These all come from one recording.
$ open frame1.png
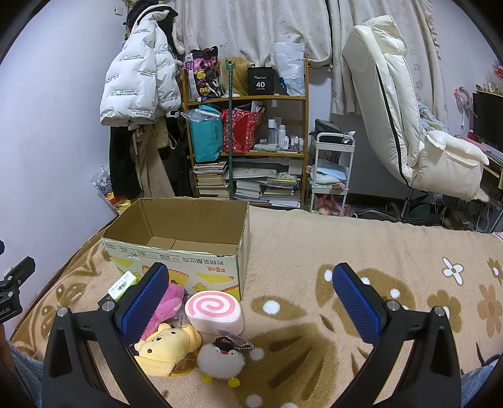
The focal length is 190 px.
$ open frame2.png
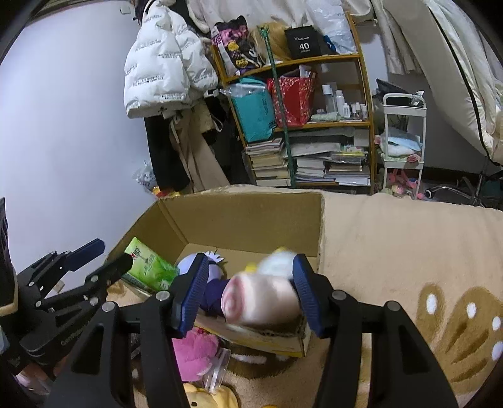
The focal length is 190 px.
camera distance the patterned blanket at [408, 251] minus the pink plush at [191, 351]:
0.07 m
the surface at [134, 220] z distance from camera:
1.08 m
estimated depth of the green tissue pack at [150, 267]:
0.20 m
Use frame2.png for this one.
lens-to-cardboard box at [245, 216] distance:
0.25 m
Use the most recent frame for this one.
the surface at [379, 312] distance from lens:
0.06 m
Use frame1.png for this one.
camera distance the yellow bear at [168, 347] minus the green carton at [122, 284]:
-0.05 m
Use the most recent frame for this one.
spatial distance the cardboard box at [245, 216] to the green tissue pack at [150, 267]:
0.13 m
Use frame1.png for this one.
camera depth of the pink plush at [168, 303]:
0.23 m
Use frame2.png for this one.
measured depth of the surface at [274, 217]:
0.23 m
